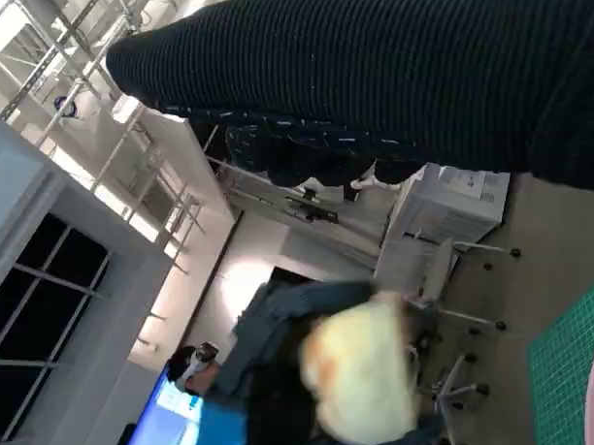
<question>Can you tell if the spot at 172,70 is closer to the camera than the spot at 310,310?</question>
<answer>Yes.</answer>
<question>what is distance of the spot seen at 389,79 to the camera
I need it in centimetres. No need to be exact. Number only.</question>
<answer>10</answer>
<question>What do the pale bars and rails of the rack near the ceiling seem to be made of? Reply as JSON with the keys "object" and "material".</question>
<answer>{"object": "rack bars and rails", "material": "metal"}</answer>
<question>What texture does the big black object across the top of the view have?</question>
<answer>Its surface is covered in fine parallel ridges.</answer>
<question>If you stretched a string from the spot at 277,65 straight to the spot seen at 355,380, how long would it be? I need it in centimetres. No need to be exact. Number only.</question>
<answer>10</answer>
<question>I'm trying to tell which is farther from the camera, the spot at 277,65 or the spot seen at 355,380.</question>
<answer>spot seen at 355,380</answer>
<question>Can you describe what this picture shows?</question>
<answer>A tilted view of an indoor workspace shows a person in dark clothing near a blurred pale object, with wheeled chairs, a lit screen and dark windows around them.</answer>
